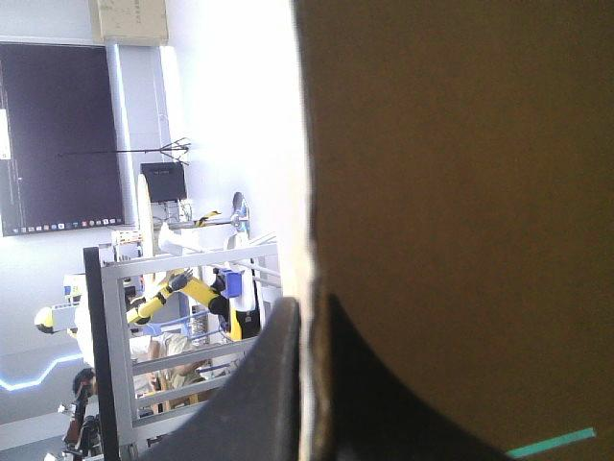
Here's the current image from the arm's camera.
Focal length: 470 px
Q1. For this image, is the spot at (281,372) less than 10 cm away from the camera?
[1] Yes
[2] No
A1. 1

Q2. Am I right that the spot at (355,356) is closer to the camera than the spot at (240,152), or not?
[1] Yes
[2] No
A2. 1

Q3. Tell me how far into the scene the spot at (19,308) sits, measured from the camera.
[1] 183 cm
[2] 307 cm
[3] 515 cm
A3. 2

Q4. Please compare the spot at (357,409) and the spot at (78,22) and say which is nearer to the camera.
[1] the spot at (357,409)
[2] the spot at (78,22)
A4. 1

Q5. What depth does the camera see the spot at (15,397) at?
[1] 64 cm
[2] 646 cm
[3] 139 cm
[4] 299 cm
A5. 4

